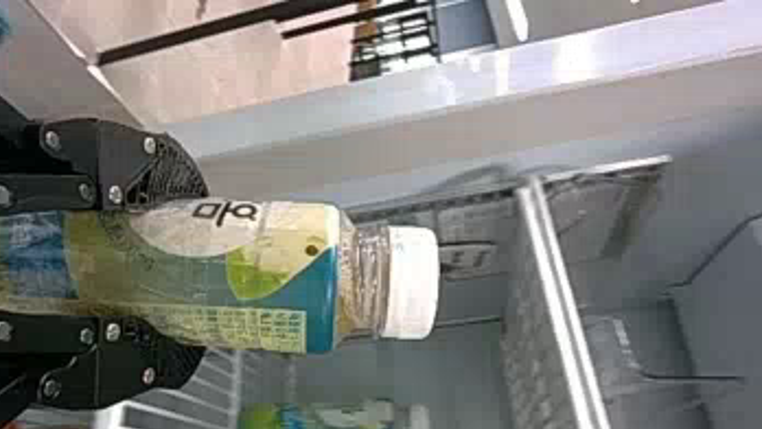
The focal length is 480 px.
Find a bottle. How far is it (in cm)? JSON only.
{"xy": [261, 276], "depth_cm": 14.8}
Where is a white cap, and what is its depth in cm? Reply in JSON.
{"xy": [412, 241], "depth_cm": 16.3}
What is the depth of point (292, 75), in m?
2.802
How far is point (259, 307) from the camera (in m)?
0.150
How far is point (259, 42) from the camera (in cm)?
230.9
